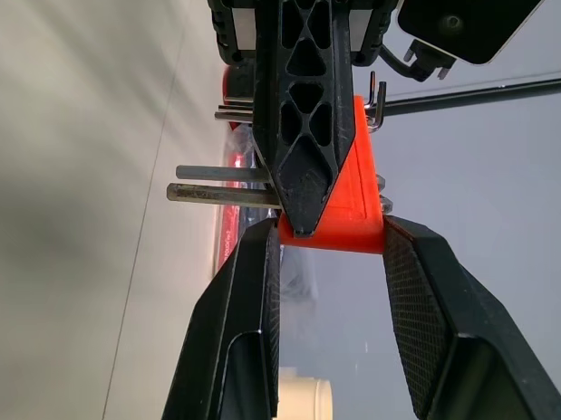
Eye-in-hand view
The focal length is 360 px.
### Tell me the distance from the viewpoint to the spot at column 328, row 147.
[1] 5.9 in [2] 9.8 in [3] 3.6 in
3

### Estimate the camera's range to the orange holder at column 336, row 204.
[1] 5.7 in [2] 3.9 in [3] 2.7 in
2

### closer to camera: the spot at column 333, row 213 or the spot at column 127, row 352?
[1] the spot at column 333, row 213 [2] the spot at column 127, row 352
1

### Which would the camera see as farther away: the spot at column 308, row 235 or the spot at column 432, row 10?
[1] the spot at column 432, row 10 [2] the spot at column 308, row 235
1

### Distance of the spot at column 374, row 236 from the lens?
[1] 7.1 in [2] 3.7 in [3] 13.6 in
2

